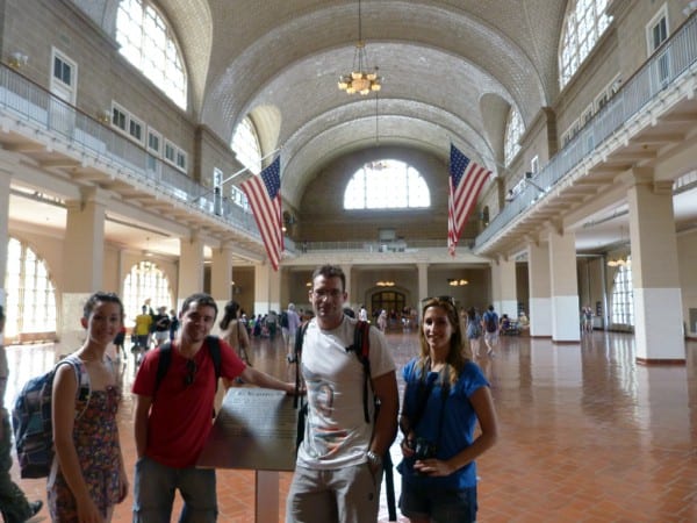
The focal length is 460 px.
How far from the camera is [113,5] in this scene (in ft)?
46.5

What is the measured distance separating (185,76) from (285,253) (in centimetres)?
1165

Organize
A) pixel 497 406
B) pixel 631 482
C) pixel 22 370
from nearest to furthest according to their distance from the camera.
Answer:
pixel 631 482, pixel 497 406, pixel 22 370

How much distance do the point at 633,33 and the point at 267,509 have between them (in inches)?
547

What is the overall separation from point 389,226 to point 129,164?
28646 millimetres

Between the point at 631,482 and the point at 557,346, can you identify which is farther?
the point at 557,346

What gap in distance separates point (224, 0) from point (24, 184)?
38.3ft

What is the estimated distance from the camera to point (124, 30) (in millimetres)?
15508

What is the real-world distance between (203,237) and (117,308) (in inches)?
716

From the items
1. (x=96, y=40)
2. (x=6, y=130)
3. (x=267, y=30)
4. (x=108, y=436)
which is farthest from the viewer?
(x=267, y=30)

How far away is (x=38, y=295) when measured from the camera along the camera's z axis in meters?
19.3

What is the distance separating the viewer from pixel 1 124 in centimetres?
850

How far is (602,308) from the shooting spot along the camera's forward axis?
28.2 metres

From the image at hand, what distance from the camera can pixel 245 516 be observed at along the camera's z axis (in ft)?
11.4

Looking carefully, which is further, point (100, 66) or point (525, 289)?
point (525, 289)

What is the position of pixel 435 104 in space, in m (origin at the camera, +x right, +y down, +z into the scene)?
(5.55, -10.09, 29.58)

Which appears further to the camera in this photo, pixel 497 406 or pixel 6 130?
pixel 6 130

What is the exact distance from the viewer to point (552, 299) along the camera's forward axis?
17906 mm

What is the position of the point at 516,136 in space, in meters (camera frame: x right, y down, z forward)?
(9.19, -6.83, 25.25)

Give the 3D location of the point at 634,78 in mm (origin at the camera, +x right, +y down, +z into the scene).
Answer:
(6157, -3934, 9922)

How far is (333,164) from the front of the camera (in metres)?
40.0

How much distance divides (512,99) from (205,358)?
2254 cm

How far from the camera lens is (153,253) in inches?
1069
